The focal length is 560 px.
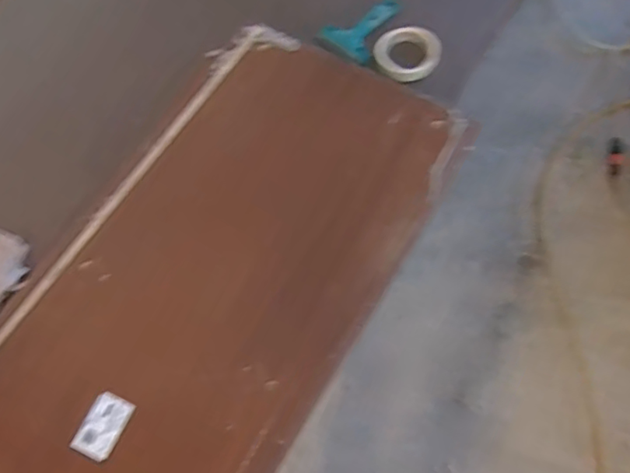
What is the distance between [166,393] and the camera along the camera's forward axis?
61.8cm

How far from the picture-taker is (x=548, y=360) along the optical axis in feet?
4.148

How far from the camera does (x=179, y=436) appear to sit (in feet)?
1.956

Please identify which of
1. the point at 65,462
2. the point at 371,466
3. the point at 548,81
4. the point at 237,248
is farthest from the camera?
the point at 548,81

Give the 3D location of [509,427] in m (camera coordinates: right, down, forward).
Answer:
(0.431, 0.422, 1.241)

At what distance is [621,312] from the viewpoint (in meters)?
1.376

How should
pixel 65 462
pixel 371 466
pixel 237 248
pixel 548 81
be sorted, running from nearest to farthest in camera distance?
1. pixel 65 462
2. pixel 237 248
3. pixel 371 466
4. pixel 548 81

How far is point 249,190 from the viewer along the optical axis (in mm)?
711

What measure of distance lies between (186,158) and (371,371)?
75.6 centimetres

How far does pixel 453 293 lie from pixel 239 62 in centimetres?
81.6

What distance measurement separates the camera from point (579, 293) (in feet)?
4.461

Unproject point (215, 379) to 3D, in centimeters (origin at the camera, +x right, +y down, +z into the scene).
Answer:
(-10.9, 15.7, 61.9)

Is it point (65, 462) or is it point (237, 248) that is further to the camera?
point (237, 248)

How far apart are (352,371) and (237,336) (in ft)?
2.310

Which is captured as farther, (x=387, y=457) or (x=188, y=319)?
(x=387, y=457)

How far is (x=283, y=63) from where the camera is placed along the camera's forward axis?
0.784 meters

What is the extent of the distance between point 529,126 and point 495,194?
0.734 ft

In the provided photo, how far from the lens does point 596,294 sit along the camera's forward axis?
4.414 ft

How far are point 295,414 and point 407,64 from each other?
570mm

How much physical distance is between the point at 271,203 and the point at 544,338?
0.864 metres

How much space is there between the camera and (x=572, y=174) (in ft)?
4.682

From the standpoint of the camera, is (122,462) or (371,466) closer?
(122,462)

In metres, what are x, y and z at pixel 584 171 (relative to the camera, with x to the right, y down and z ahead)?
(0.719, -0.173, 1.499)
